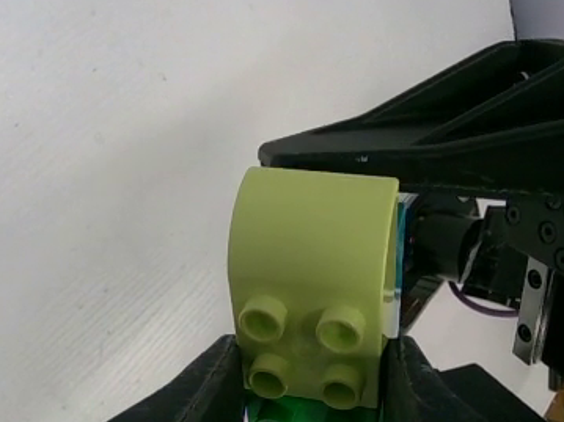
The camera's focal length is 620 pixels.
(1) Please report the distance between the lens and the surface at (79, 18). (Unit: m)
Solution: 0.329 m
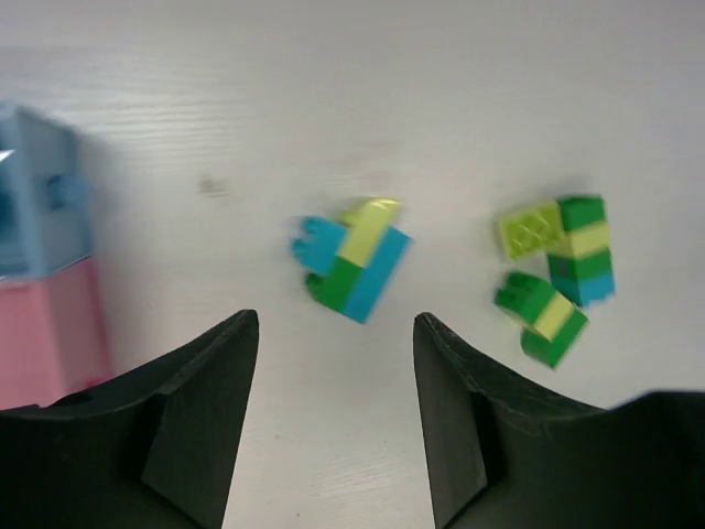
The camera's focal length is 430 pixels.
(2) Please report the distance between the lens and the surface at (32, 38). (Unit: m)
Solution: 0.232 m
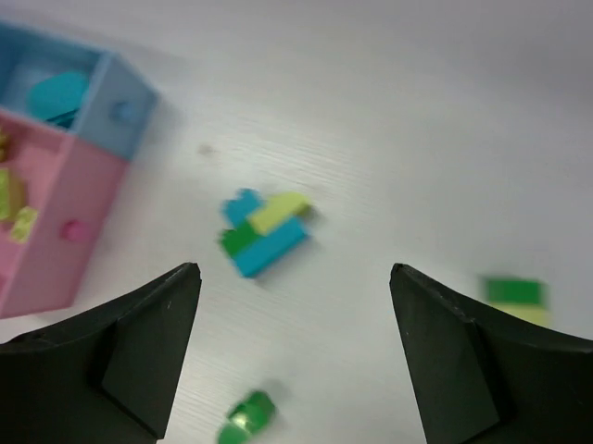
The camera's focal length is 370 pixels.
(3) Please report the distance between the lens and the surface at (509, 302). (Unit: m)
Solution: 0.259 m
